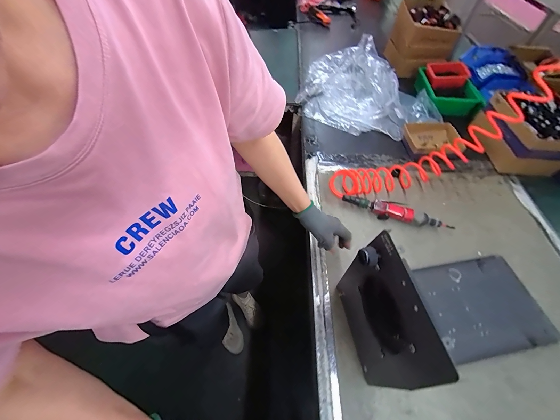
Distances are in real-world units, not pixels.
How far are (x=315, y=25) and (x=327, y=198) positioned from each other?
136.0cm

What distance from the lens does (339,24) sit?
1.467m

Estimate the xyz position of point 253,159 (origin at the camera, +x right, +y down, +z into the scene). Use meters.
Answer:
(-0.051, -0.097, 0.461)

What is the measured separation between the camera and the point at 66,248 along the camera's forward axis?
180 mm

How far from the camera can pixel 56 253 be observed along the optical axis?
0.176m

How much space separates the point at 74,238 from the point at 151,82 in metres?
0.133

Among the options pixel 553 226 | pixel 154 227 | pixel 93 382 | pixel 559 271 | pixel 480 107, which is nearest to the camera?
pixel 154 227

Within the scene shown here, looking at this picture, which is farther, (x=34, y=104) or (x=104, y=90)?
(x=104, y=90)

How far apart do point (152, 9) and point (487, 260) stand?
80.2 centimetres

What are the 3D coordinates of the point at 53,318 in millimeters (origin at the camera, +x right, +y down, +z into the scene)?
(-191, 92, 201)

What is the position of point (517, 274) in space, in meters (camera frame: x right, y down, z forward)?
(0.581, 0.158, 0.585)

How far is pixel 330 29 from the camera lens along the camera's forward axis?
143.5 cm

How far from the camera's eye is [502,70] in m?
0.901

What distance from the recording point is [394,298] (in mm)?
324

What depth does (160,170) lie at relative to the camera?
0.686ft

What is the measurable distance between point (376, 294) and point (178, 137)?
35.3 centimetres

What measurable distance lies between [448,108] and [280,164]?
86.1 cm

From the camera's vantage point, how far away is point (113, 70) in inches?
6.34

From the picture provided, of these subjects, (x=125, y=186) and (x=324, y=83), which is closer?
(x=125, y=186)

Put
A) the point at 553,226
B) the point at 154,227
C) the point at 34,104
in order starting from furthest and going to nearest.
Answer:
1. the point at 553,226
2. the point at 154,227
3. the point at 34,104

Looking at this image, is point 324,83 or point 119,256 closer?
point 119,256

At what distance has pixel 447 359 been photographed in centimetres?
24.4

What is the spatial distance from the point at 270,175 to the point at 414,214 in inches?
17.16
